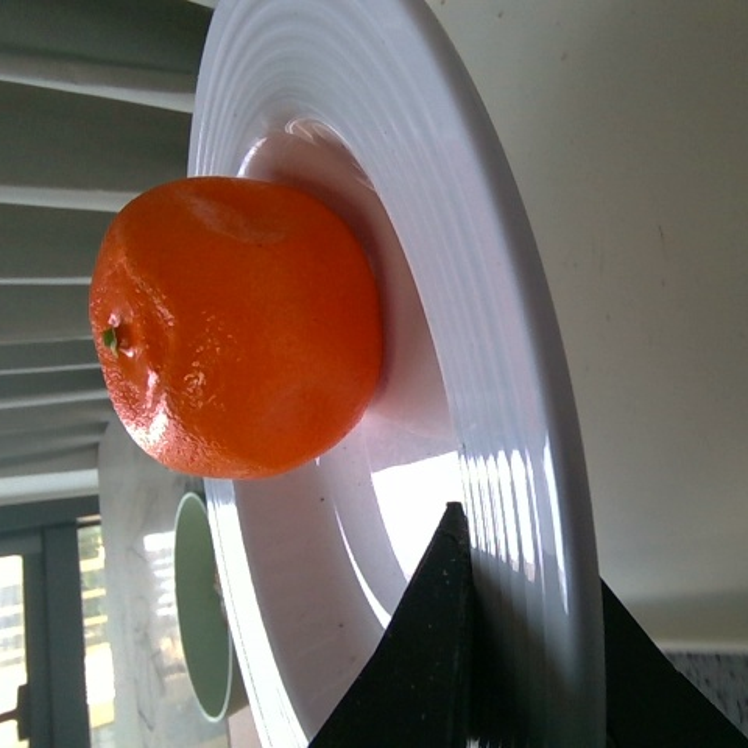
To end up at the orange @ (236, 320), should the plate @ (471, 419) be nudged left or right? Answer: left
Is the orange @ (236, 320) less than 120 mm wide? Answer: yes
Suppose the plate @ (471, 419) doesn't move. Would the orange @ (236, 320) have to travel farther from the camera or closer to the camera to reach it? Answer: closer
